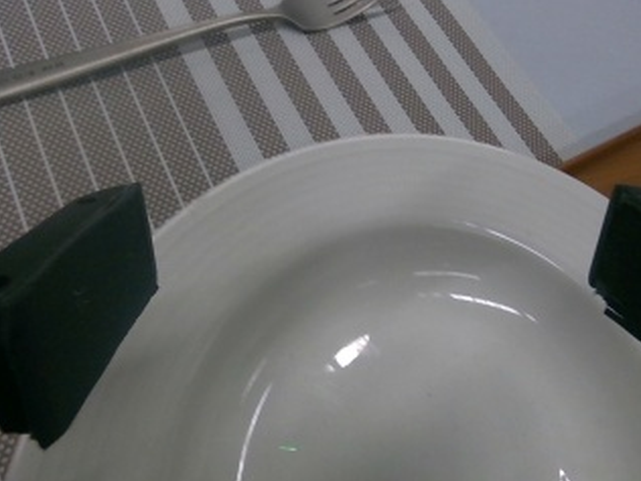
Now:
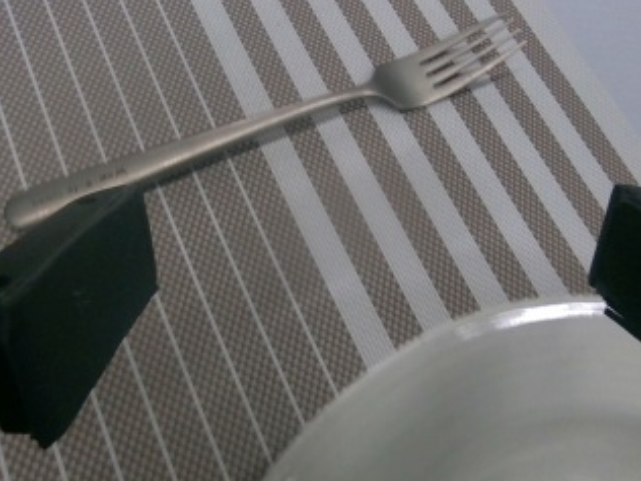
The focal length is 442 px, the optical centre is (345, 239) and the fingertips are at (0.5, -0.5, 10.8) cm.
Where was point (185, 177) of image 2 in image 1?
[116, 75]
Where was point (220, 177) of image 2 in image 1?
[146, 77]
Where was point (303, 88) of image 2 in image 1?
[218, 7]
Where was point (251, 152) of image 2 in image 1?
[174, 58]
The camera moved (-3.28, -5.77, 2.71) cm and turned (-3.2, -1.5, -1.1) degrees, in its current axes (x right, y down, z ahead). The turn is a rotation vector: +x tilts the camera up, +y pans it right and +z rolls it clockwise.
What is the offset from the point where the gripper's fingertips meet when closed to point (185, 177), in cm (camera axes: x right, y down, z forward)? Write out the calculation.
Same point in image 1: (116, 75)
Lens distortion: small
With the camera's turn undone = (116, 75) rotated by (3.2, 1.5, 1.1) degrees = (129, 44)
Disparity in y = 44 − 177 = -133 px
Pixels from centre = 44 − 239 = -195 px
Depth = (focal length × move down − pixels from centre × move ahead) / disparity = (442 × (-5.77) − (-195) × 2.71) / (-133) = (-2550.34 − (-528.45)) / (-133) = -2021.89 / (-133) = 15.2 cm
Right of the camera = (x − centre x) × depth / focal length = (185 − 345) × 15.2 / 442 = -5.5 cm
Down from the camera = (y − centre y) × depth / focal length = (177 − 239) × 15.2 / 442 = -2.1 cm
Offset = (right, down, depth) − fingertips = (-5.5, -2.1, 15.2) − (0.5, -0.5, 10.8) = (-6.0, -1.6, 4.4) cm
Between the fingers? no
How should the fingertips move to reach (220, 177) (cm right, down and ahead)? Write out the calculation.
Same point in image 1: (146, 77)
Lens distortion: small
With the camera's turn undone = (146, 77) rotated by (3.2, 1.5, 1.1) degrees = (159, 47)
Disparity in y = 47 − 177 = -130 px
Pixels from centre = 47 − 239 = -192 px
Depth = (focal length × move down − pixels from centre × move ahead) / disparity = (442 × (-5.77) − (-192) × 2.71) / (-130) = (-2550.34 − (-520.32)) / (-130) = -2030.02 / (-130) = 15.6 cm
Right of the camera = (x − centre x) × depth / focal length = (220 − 345) × 15.6 / 442 = -4.4 cm
Down from the camera = (y − centre y) × depth / focal length = (177 − 239) × 15.6 / 442 = -2.2 cm
Offset = (right, down, depth) − fingertips = (-4.4, -2.2, 15.6) − (0.5, -0.5, 10.8) = (-4.9, -1.7, 4.8) cm
Between the fingers? no
